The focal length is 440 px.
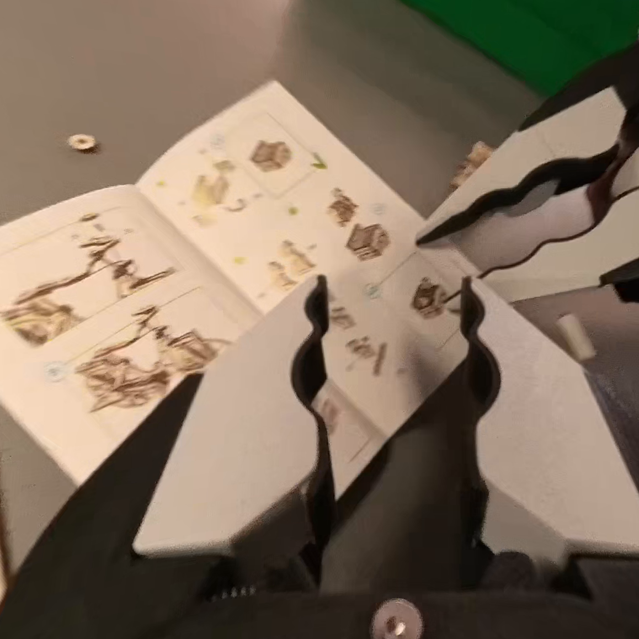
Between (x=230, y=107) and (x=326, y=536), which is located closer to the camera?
(x=326, y=536)

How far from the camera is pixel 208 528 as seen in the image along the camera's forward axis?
0.07 metres

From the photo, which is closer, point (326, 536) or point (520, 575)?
point (520, 575)

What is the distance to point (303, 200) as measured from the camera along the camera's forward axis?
23.8 centimetres

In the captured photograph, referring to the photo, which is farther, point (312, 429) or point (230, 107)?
point (230, 107)

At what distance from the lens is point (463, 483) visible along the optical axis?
18.7 cm

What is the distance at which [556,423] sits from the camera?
75 mm

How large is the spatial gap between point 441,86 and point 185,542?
0.36m

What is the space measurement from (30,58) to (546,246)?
26.3 cm

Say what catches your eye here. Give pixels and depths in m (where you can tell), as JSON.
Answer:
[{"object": "short peg", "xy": [574, 335], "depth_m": 0.235}, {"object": "small wooden ring", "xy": [83, 142]}, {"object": "open instruction booklet", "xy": [158, 283], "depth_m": 0.199}]

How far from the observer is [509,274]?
174 millimetres

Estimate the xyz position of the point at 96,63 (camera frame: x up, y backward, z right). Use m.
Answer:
(0.133, -0.260, -0.111)

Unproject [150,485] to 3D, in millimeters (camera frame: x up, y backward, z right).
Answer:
(-26, -76, -25)

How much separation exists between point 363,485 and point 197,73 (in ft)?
0.81

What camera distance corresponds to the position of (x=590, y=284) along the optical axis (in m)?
0.16

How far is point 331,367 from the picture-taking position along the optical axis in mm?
202

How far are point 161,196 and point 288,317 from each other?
13.9 centimetres

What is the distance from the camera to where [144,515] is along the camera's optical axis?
0.07 metres
